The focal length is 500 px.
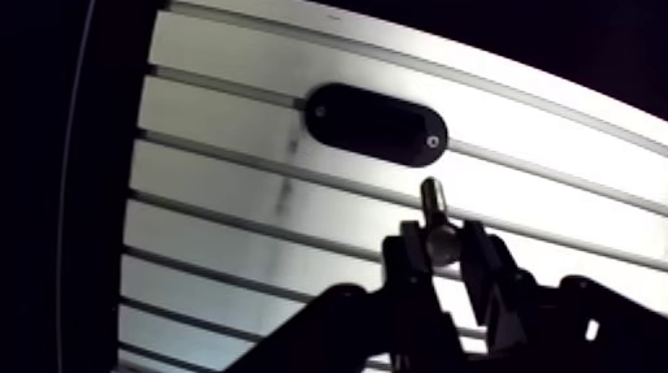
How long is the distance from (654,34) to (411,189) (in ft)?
0.799

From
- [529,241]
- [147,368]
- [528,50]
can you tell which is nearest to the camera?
[528,50]

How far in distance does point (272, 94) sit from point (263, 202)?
0.266 feet

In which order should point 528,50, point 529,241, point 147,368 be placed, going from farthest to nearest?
point 147,368, point 529,241, point 528,50

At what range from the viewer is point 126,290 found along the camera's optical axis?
1.306 feet

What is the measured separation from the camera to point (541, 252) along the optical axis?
0.382 m

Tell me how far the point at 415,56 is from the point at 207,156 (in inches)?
6.68

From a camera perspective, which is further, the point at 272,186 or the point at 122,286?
the point at 122,286

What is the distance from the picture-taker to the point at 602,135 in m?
0.355

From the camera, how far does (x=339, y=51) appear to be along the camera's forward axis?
1.131 ft

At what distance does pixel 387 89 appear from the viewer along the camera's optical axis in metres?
0.351

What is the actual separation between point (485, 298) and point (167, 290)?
0.321 meters

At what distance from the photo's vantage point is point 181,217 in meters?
0.380

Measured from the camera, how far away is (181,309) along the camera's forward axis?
40.1 cm

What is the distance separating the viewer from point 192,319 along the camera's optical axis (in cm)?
40.8

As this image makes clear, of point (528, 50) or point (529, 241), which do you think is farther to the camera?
point (529, 241)

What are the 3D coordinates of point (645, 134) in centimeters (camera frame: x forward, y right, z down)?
(35.4, 25.7, -4.4)

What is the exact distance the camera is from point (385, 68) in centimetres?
34.7

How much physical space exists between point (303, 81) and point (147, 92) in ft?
0.391

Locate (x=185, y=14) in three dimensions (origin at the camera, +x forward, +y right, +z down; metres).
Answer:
(0.343, -0.111, -0.127)

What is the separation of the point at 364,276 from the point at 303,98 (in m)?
0.146

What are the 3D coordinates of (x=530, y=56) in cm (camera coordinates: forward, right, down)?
(34.3, 14.6, -9.8)

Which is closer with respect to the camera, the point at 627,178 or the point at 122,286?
the point at 627,178
